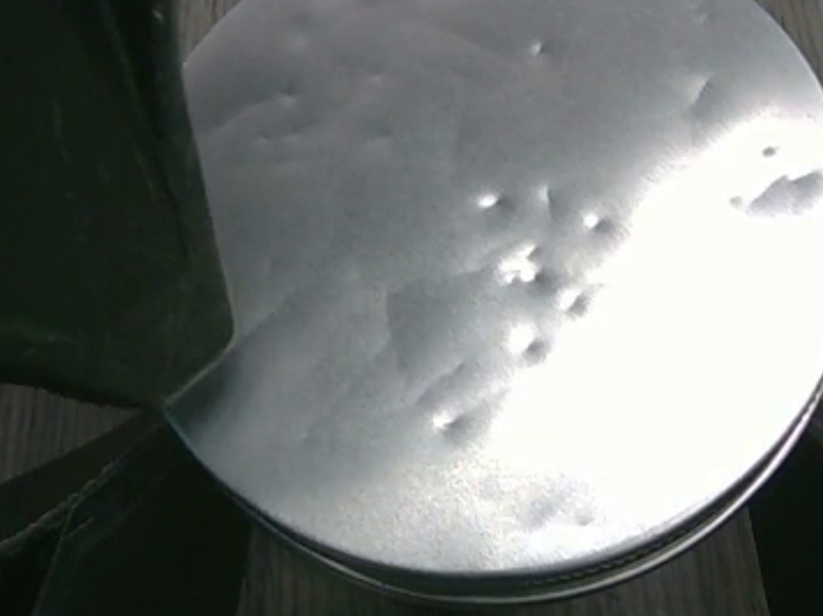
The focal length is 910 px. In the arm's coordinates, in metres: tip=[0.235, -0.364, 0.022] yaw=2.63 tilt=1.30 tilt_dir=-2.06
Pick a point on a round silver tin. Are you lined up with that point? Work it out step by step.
Round silver tin: pixel (529, 169)
Where the gripper would land if lowered vertically: (503, 390)
Gap right in the picture ≈ 0.008 m
Gap up in the picture ≈ 0.008 m
Picture right, in the arm's axes = (cos(yaw), sin(yaw)) = (cos(2.63), sin(2.63)) = (-0.872, 0.490)
Picture up, in the arm's axes = (-sin(yaw), cos(yaw)) = (-0.490, -0.872)
Move = gap right × picture right + gap up × picture up = 0.008 × (-0.872, 0.490) + 0.008 × (-0.490, -0.872) = (-0.011, -0.003) m
New position = tip + move = (0.235, -0.364) + (-0.011, -0.003) = (0.224, -0.367) m
Length of the move = √((-0.011)² + (-0.003)²) = 0.011 m
Lined up (within 0.02 m)? 0.011 < 0.02, so yes
